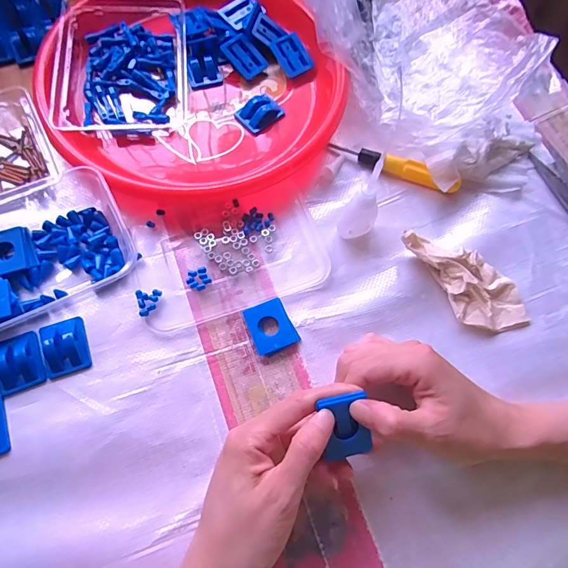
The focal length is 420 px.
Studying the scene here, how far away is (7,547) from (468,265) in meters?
0.408

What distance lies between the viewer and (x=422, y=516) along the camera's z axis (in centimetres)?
30.5

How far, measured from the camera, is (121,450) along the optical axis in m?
0.312

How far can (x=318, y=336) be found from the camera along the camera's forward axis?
35.4 cm

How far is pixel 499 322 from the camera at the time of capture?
36.5 cm

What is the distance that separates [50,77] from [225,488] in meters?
0.399

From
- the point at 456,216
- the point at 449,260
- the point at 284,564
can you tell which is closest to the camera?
the point at 284,564

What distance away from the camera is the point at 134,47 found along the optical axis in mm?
437

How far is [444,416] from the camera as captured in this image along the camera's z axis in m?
0.266

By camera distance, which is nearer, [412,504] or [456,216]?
[412,504]

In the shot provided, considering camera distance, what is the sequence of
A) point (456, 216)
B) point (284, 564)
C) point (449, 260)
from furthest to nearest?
point (456, 216) > point (449, 260) > point (284, 564)

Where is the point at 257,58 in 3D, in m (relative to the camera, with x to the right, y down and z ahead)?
(-0.029, -0.245, 0.450)

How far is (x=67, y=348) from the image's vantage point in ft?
1.082

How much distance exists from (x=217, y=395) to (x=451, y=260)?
0.227m

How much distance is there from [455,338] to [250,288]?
183 millimetres

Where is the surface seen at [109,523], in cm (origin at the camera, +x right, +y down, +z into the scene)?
(-12.3, 16.8, 29.2)

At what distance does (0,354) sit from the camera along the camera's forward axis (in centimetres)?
32.5

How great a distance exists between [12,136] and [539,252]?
525 millimetres

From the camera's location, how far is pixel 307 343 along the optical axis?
0.351 meters

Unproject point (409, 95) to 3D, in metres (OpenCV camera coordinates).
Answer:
(0.122, -0.184, 0.407)

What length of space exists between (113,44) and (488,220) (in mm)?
427

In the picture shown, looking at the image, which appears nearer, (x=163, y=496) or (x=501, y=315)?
(x=163, y=496)
